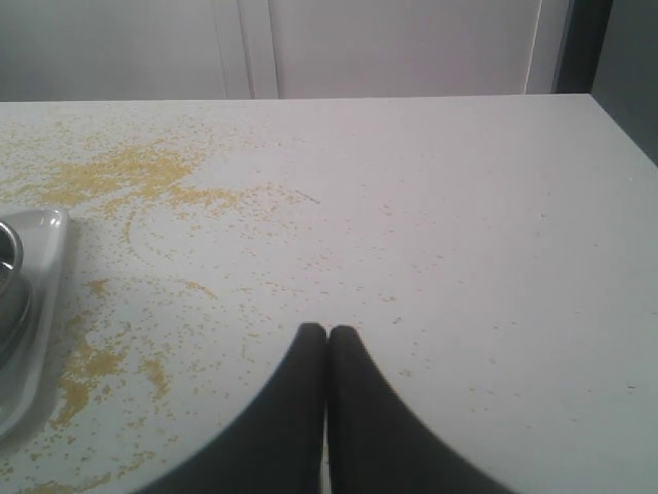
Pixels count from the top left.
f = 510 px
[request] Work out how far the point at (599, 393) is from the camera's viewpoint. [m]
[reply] 0.312 metres
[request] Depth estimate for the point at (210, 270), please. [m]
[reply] 0.426 metres
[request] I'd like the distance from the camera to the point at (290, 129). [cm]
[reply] 64.7 centimetres
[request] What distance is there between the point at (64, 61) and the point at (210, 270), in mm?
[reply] 738 millimetres
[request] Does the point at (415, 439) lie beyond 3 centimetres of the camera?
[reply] yes
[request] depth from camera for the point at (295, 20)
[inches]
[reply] 34.8 inches
